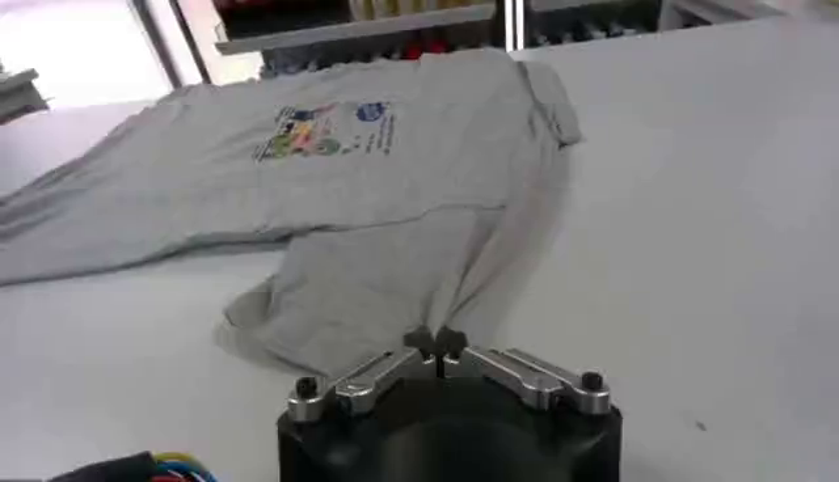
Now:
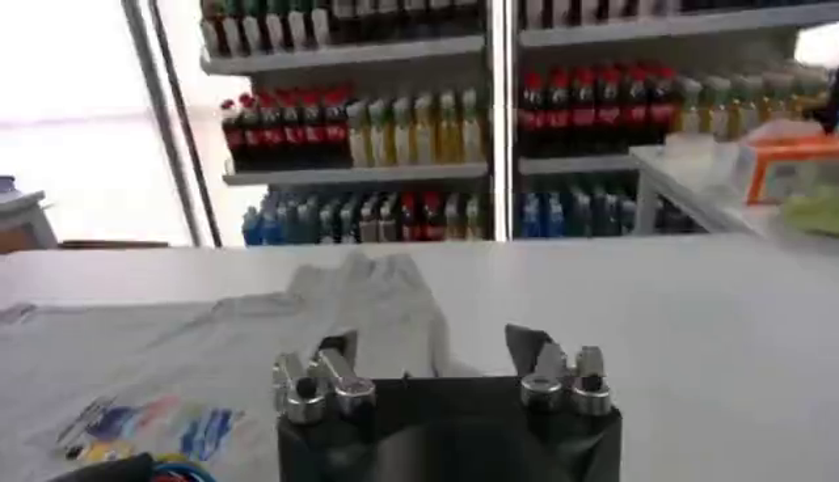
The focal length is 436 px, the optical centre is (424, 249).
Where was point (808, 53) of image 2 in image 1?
out of view
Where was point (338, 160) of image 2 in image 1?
[336, 15]
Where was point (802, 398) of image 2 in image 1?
out of view
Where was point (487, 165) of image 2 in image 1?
[495, 6]
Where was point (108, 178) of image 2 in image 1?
[92, 70]
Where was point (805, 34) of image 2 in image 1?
out of view
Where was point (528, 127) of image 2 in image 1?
out of view
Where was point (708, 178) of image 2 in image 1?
out of view
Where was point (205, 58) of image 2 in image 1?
out of view
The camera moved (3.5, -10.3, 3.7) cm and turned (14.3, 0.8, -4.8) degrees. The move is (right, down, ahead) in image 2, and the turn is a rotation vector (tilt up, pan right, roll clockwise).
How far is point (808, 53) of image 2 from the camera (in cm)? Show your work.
In image 1: out of view, so can't triangulate
Estimated depth ≈ 138.3 cm
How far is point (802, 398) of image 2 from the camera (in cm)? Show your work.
In image 1: out of view, so can't triangulate
Estimated depth ≈ 32.9 cm
